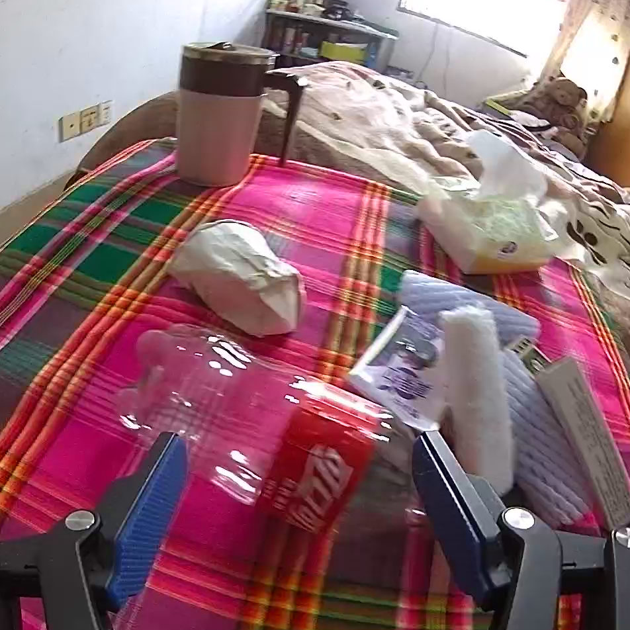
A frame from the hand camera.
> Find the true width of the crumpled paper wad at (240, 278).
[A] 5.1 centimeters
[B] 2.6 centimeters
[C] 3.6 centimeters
A
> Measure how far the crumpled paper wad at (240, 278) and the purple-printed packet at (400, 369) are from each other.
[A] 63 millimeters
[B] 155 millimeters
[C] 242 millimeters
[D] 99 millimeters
D
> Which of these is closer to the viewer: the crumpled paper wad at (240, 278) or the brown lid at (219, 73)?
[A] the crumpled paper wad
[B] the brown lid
A
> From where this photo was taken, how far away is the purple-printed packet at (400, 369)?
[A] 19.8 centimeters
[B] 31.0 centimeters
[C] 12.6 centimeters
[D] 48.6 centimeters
A
